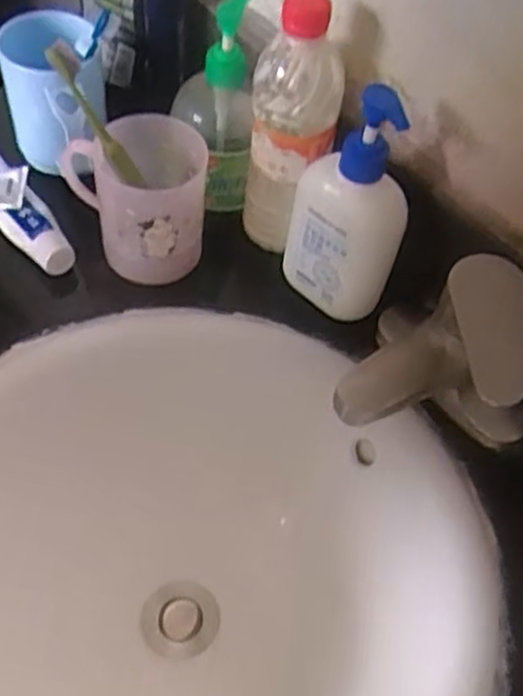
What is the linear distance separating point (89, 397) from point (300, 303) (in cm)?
19.8

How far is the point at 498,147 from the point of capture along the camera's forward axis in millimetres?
602

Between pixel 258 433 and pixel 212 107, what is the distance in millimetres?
271

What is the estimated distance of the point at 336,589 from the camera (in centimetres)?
55.6

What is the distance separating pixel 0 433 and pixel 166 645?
207 mm

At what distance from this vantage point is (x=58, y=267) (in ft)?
1.92

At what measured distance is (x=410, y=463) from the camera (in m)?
0.54

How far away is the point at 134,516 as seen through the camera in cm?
56.8

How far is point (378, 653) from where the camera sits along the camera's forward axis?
20.97 inches

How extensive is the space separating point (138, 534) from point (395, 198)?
1.044ft

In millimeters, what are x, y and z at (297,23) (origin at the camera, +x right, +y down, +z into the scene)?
(23, -207, 483)

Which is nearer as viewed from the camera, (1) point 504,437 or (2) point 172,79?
(1) point 504,437

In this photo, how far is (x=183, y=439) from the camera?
0.57m

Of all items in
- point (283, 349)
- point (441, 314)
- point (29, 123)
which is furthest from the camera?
point (29, 123)

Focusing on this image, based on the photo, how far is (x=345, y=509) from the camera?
55.8cm

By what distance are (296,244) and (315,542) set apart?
0.23 meters

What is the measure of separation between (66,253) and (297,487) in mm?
259

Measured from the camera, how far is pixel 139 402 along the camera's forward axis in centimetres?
55.8

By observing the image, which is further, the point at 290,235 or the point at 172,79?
the point at 172,79

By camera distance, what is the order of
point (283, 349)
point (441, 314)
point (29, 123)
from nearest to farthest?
point (441, 314) → point (283, 349) → point (29, 123)

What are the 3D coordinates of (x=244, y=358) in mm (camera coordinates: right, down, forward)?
(-13, 8, 552)

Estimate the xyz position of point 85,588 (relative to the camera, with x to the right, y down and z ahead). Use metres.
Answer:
(-0.138, 0.189, 0.560)
